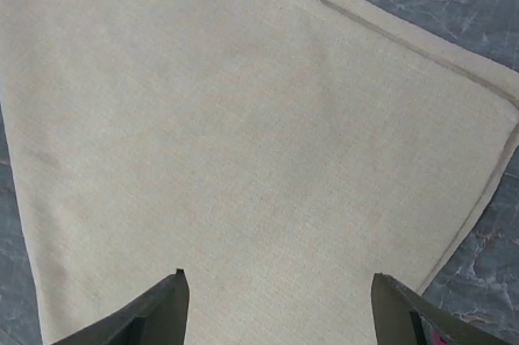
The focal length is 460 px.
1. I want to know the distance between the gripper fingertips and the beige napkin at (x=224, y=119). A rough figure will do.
17 centimetres.
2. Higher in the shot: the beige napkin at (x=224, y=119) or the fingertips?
The beige napkin at (x=224, y=119).
